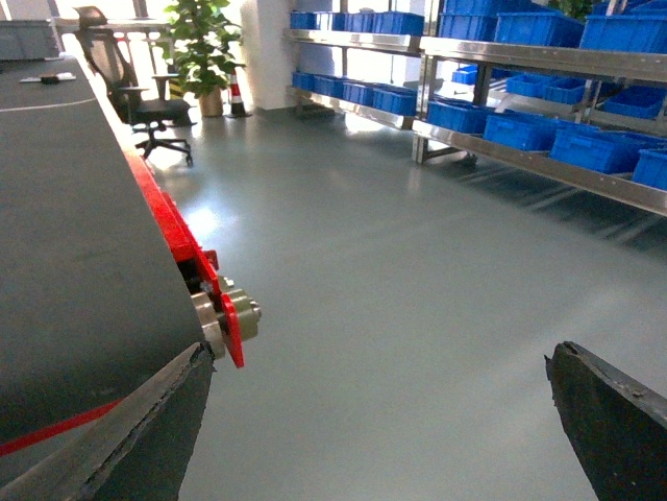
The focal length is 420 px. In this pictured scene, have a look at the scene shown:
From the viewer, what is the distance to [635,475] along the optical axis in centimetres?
7.6

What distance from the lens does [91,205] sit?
71.6 cm

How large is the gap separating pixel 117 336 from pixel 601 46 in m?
2.424

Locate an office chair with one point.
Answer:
(137,99)

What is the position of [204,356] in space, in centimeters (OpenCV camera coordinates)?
(-3.1, 2.2, 9.6)

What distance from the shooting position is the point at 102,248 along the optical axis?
0.583m

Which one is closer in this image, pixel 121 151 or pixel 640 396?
pixel 640 396

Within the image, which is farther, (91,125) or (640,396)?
(91,125)

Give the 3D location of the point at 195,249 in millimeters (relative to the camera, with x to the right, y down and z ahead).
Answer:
(-199, -13, 579)

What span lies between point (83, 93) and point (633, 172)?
8.541 ft

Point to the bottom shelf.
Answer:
(542, 167)

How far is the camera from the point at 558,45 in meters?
2.208

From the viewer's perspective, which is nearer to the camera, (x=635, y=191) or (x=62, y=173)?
(x=62, y=173)

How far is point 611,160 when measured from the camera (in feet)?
7.090

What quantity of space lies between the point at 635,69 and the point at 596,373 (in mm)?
2349

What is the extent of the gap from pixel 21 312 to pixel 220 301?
8.27 inches

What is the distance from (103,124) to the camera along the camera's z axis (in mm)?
1179

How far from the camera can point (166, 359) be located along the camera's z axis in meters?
0.453

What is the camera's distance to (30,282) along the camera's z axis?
0.511 metres
